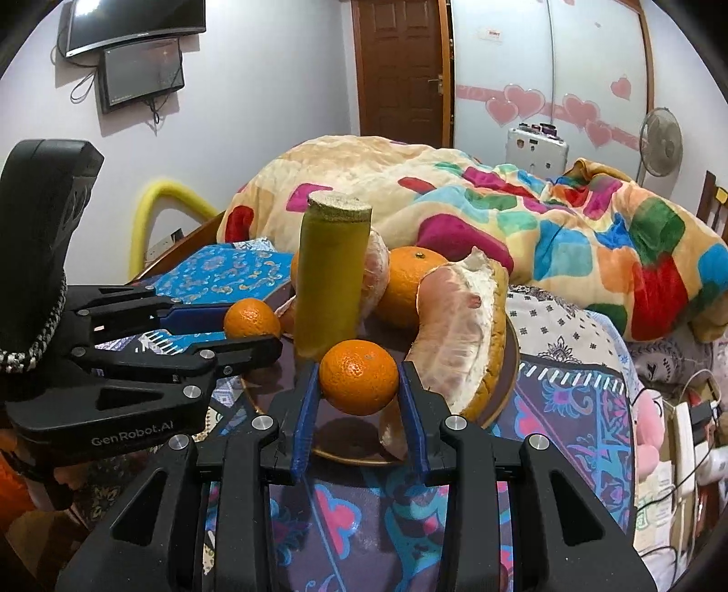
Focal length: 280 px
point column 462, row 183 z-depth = 668 millimetres
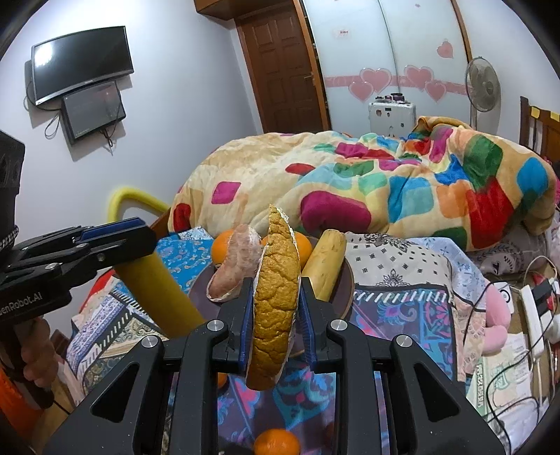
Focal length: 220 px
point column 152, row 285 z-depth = 118 millimetres
